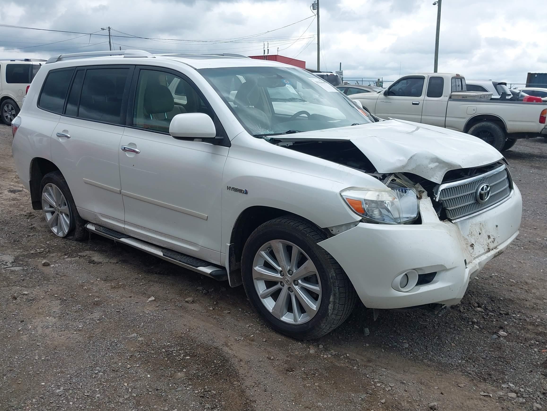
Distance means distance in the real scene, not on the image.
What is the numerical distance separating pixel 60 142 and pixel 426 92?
955 centimetres

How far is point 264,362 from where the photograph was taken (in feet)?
10.4

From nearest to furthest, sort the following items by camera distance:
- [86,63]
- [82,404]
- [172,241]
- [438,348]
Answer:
[82,404], [438,348], [172,241], [86,63]

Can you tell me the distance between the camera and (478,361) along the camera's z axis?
3.18m

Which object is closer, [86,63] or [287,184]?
[287,184]

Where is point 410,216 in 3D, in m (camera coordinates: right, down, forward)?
(0.83, 0.07, 2.99)

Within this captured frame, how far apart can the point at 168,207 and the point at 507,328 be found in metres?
2.70

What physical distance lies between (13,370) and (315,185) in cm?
219

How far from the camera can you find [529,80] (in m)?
31.0

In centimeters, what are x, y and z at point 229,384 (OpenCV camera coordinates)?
(-26, 106, 295)

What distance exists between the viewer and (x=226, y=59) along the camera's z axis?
437 centimetres

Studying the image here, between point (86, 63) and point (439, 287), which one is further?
point (86, 63)

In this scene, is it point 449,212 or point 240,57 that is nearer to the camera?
point 449,212

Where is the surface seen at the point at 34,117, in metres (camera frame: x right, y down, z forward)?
(-2.55, -0.93, 5.40)

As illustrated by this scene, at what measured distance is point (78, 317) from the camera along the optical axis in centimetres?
379

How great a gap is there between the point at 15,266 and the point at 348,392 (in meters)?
3.51

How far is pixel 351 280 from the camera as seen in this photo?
2.99m

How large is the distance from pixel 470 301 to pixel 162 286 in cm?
257

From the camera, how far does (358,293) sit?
3010 millimetres

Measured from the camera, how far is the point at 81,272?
15.3 ft

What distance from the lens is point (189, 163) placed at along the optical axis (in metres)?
3.75

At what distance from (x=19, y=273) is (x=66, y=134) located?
4.53ft

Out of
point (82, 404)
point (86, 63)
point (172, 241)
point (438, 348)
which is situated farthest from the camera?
point (86, 63)
